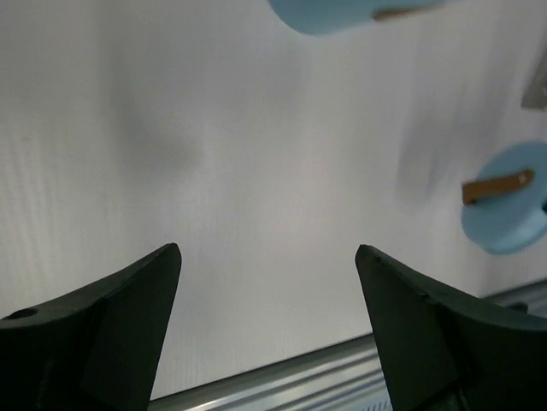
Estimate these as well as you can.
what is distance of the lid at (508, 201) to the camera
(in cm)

26.6 cm

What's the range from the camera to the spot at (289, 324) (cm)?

35.7 cm

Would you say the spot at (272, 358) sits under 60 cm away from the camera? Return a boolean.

true

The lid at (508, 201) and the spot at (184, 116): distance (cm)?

26.4 cm

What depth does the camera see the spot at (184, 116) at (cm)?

24.6 cm

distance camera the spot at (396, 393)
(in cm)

10.7 cm

